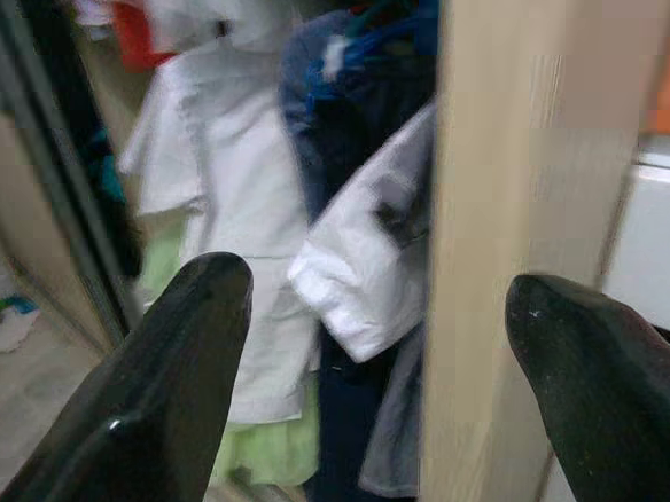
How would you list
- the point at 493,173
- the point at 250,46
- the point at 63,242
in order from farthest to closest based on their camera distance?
the point at 63,242, the point at 250,46, the point at 493,173

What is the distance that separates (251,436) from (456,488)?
41.4 cm

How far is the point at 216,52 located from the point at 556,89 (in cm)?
41.4

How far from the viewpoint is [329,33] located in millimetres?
405

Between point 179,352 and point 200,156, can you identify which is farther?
point 200,156

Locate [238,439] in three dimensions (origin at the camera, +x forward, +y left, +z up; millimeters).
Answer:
(662, 136, -268)

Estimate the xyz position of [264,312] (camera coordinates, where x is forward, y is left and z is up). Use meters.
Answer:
(0.553, 0.082, -0.073)

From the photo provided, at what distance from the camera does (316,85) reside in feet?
1.356

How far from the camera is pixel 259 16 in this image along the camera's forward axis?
1.498ft

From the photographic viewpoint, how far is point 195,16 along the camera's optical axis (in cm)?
46.7

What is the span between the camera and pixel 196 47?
49.6 cm

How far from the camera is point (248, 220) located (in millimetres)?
550

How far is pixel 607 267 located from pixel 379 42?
10.79 inches

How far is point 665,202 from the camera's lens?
35.5cm

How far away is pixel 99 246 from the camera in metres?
0.848

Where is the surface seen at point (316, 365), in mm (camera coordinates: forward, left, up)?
(570, 22, -140)

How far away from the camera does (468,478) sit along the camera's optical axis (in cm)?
28.4

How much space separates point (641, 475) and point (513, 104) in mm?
144

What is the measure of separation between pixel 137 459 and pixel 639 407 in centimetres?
6.5

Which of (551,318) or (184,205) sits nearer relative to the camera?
(551,318)

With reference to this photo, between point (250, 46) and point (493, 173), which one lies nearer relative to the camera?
point (493, 173)

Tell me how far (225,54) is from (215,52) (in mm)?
11

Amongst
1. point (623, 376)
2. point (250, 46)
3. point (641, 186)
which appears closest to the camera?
point (623, 376)
